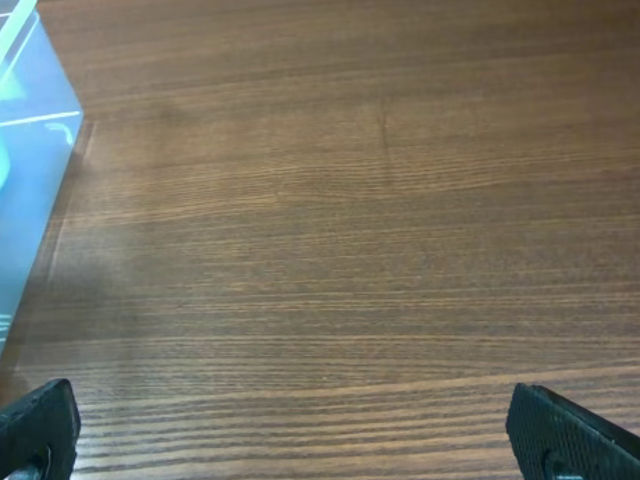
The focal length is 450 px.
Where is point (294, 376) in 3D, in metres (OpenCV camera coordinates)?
(-0.013, 0.066, 0.220)

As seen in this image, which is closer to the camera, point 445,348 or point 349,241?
point 445,348

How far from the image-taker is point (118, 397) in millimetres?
220

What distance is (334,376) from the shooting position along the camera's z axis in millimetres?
219

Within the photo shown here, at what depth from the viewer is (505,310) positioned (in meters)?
0.233

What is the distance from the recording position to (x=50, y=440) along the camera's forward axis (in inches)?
3.24

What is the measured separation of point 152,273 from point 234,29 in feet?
0.957

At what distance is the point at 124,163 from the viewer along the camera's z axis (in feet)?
1.087

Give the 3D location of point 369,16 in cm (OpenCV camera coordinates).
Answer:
(4.8, -21.7, 43.7)

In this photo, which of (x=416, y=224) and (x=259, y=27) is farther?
(x=259, y=27)

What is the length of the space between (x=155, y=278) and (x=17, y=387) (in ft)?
0.287

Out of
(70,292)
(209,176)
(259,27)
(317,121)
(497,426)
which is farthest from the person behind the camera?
(259,27)

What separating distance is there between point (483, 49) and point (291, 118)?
17.9 centimetres

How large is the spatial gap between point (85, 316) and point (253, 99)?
0.212 metres

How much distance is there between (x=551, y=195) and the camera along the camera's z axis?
0.278 m

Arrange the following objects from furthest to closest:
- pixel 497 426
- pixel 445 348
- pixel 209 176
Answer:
pixel 209 176 → pixel 445 348 → pixel 497 426

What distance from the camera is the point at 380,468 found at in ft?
0.630

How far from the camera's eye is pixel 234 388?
218 mm

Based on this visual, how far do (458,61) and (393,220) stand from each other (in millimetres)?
183

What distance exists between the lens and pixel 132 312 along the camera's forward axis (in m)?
0.250

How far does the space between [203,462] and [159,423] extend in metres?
0.030

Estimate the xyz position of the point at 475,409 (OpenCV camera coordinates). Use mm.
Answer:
(69, 76, 204)

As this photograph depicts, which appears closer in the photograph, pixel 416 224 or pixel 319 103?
pixel 416 224
